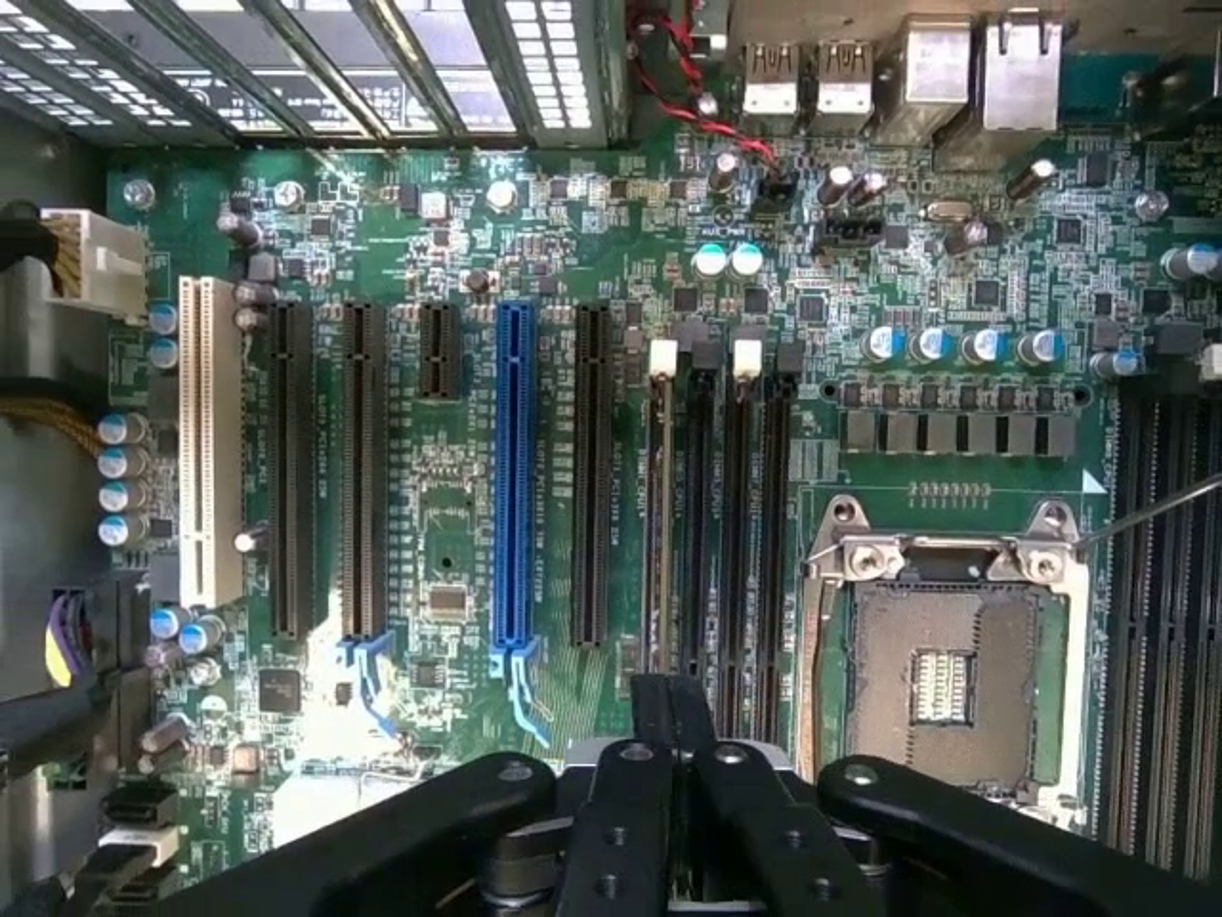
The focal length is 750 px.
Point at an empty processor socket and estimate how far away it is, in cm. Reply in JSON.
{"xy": [940, 669], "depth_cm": 20.1}
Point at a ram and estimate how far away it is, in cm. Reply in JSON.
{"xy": [661, 516], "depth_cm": 20.2}
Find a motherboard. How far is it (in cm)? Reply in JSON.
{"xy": [447, 553], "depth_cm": 20.7}
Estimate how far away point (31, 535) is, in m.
0.192
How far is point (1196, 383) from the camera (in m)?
0.184
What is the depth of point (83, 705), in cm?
15.6
